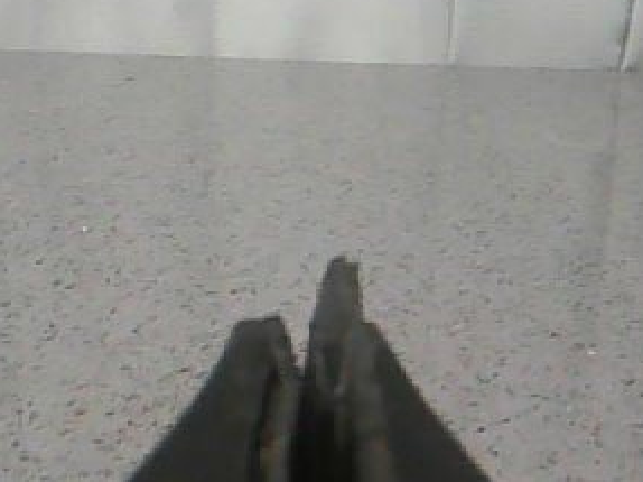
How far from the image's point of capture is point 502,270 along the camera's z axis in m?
0.43

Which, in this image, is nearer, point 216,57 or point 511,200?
point 511,200

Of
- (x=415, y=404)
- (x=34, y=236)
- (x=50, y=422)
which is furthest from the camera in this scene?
(x=34, y=236)

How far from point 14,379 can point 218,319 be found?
0.07 m

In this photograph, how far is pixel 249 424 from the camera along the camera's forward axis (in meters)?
0.10

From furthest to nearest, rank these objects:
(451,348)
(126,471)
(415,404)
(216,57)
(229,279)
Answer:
(216,57), (229,279), (451,348), (126,471), (415,404)

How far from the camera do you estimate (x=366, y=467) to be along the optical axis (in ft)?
0.29

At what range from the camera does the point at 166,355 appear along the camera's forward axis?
14.20 inches

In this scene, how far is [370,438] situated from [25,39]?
69.8 cm

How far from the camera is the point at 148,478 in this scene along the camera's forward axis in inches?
3.40

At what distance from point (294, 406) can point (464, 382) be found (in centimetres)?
24.4

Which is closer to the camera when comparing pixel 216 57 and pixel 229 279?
pixel 229 279

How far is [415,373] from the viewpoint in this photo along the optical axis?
0.35 metres

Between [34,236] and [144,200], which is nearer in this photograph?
[34,236]

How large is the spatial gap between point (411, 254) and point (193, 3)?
1.168ft

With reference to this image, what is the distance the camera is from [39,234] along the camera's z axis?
451 mm

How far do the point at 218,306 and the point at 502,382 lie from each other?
106 mm

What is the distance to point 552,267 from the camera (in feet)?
1.43

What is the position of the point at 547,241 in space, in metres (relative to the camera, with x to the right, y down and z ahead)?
(0.095, 0.000, 0.462)

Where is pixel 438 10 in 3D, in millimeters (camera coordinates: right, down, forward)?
(78, -154, 726)

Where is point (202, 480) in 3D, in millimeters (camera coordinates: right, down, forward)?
(-9, 18, 85)

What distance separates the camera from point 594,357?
36.7 cm

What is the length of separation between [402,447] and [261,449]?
12 millimetres
